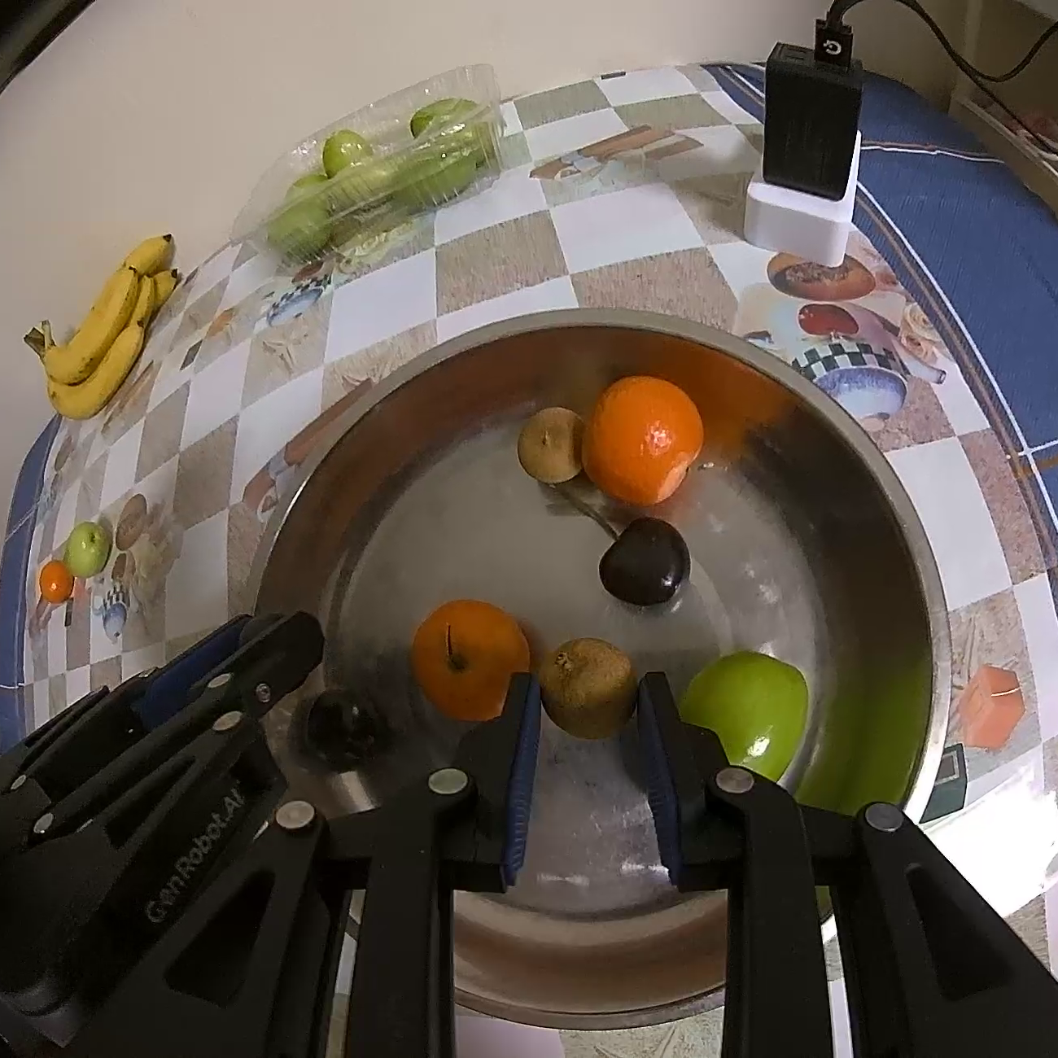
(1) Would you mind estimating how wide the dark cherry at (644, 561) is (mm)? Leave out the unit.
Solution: 24
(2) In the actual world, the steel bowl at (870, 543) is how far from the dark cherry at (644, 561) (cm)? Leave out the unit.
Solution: 7.0
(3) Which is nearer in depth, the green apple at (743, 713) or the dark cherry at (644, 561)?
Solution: green apple
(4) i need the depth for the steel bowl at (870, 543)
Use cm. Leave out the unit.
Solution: 13.3
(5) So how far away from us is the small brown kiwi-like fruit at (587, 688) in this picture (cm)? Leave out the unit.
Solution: 12.1
